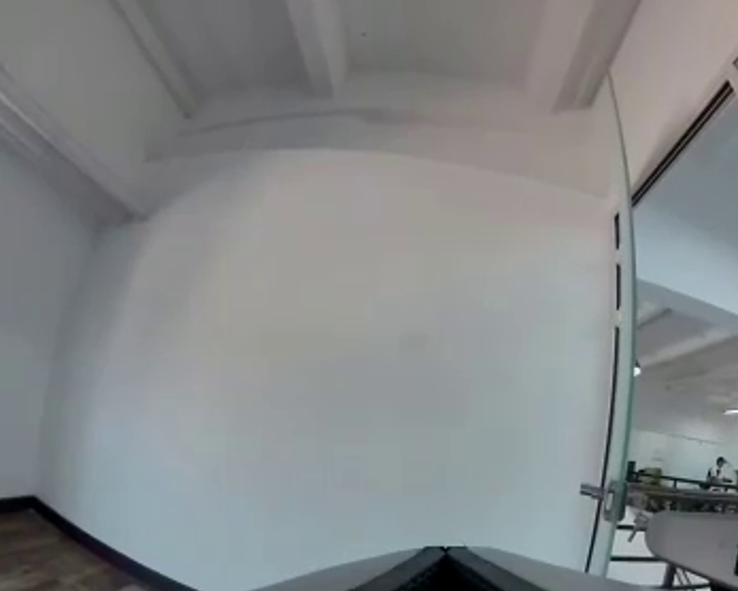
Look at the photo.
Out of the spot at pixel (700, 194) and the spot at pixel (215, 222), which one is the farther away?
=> The spot at pixel (215, 222)
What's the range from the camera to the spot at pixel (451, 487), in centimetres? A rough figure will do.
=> 108cm
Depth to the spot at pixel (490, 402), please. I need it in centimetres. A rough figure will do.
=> 119cm
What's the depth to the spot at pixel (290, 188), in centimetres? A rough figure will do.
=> 180cm
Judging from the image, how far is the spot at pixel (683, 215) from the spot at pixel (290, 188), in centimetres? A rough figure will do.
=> 197cm
